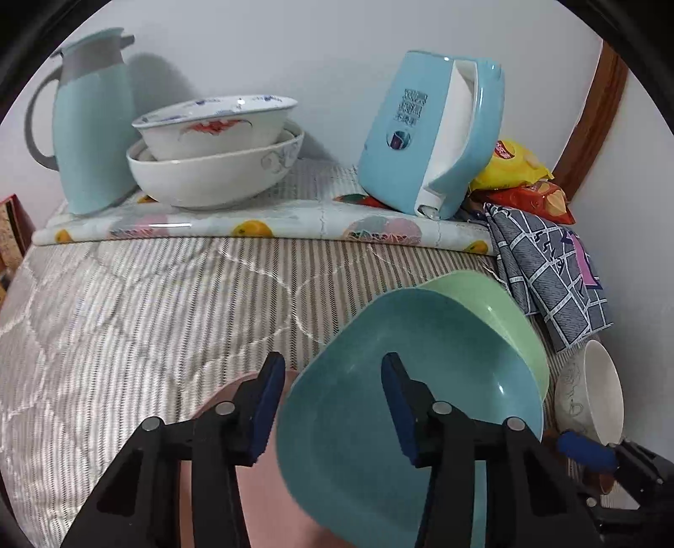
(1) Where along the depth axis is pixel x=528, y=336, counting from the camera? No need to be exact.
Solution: 19cm.
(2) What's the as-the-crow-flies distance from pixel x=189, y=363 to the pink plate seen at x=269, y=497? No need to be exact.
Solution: 10cm.
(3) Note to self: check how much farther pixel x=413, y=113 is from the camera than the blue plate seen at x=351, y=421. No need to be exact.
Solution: 9cm.
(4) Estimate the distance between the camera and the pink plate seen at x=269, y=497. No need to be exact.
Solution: 11cm.
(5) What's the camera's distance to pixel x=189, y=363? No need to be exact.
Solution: 15cm.
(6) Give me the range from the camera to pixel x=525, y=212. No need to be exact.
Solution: 25cm.
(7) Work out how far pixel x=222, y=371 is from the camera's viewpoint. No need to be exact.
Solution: 15cm.
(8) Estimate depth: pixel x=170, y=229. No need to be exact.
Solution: 20cm.
